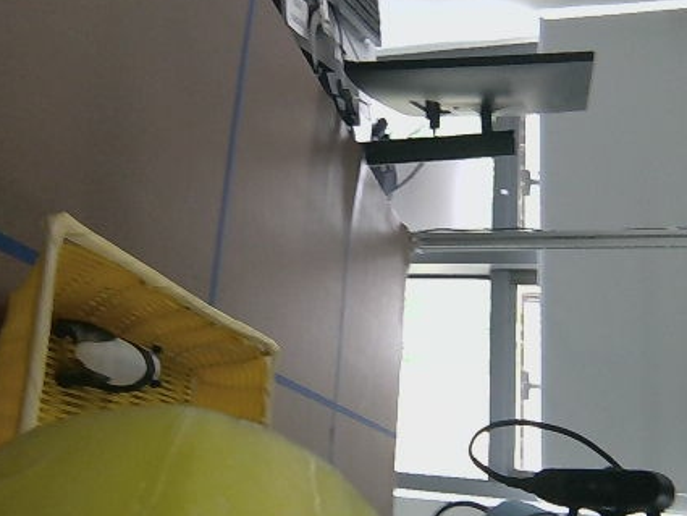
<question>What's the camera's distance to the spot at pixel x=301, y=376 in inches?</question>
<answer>36.3 inches</answer>
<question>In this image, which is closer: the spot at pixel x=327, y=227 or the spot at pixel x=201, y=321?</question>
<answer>the spot at pixel x=201, y=321</answer>
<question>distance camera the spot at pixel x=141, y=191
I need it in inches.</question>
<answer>23.3 inches</answer>
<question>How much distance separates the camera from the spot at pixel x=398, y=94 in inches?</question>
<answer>43.9 inches</answer>
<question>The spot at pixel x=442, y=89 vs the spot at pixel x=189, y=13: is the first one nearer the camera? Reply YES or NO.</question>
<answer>NO</answer>
